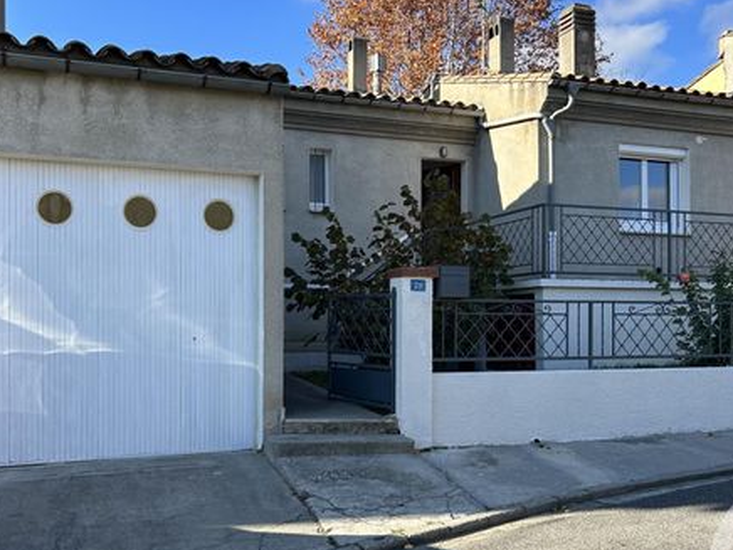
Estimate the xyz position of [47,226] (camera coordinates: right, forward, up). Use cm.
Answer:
(-271, 685, 41)

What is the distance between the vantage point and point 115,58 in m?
6.76

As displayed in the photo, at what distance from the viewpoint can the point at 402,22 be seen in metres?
24.5

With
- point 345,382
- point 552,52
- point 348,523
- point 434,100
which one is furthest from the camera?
point 552,52

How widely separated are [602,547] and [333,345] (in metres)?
4.39

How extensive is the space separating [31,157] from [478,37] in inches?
761

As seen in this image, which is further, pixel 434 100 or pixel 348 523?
pixel 434 100

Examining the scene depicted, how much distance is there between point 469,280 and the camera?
28.4ft

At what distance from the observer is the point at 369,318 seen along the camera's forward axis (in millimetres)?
8301

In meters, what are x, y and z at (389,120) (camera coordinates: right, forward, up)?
(0.35, 12.55, 2.40)

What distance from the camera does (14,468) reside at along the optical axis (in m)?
6.61

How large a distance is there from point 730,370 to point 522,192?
13.3 feet

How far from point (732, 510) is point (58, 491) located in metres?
5.06

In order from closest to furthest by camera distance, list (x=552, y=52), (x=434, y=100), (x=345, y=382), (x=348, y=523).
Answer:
(x=348, y=523), (x=345, y=382), (x=434, y=100), (x=552, y=52)

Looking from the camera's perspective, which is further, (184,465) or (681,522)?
(184,465)

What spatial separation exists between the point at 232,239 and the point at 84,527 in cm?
296

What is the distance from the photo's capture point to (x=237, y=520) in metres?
5.62

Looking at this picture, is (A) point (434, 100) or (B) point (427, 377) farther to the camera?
(A) point (434, 100)

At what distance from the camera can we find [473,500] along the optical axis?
6.20 metres

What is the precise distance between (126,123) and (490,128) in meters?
7.05

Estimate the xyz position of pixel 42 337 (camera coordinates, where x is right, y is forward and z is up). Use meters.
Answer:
(-2.74, 6.78, -0.53)

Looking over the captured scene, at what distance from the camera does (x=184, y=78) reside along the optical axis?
6970mm

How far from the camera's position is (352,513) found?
5.79m
